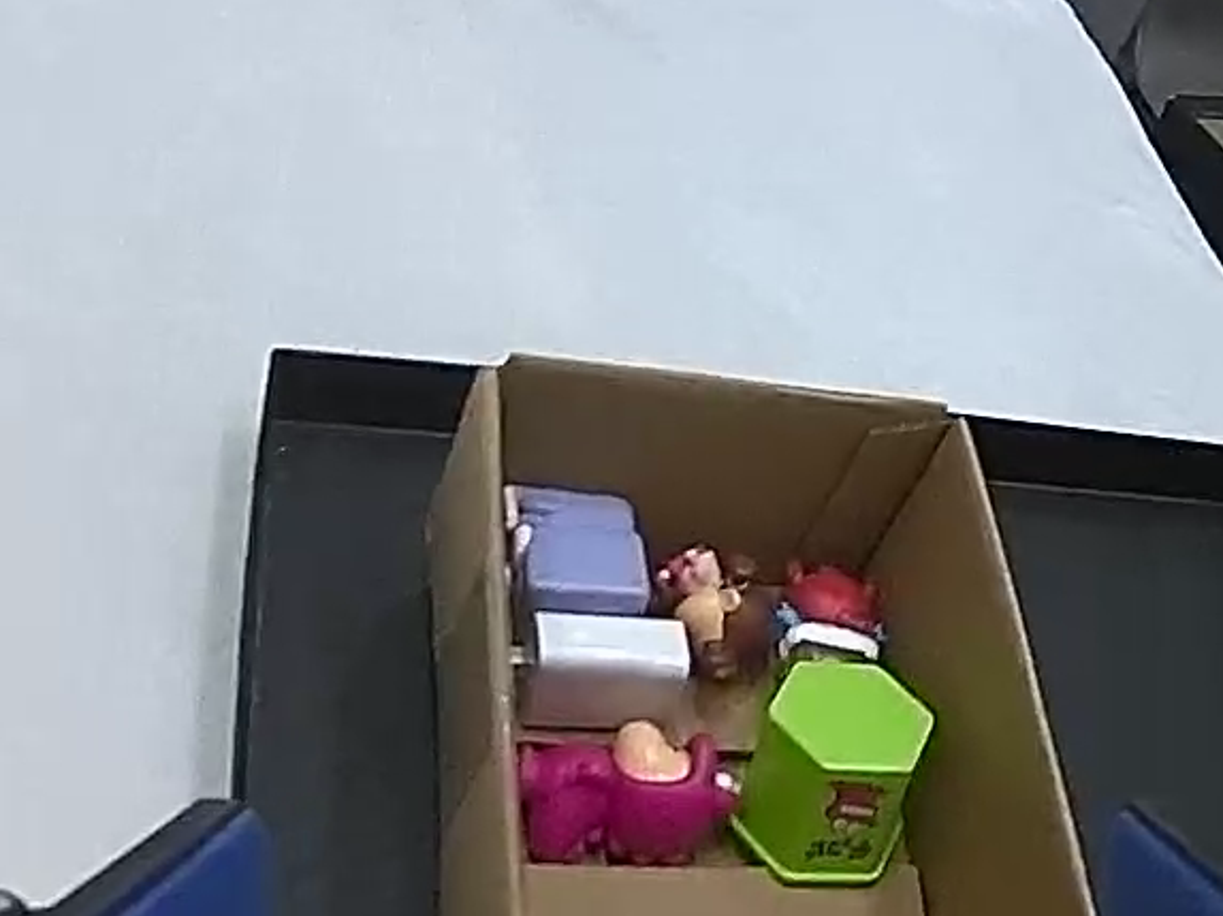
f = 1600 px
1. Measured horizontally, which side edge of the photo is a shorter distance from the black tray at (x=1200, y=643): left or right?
Right.
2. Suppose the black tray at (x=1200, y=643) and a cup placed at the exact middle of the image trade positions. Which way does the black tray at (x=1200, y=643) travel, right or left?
Left.
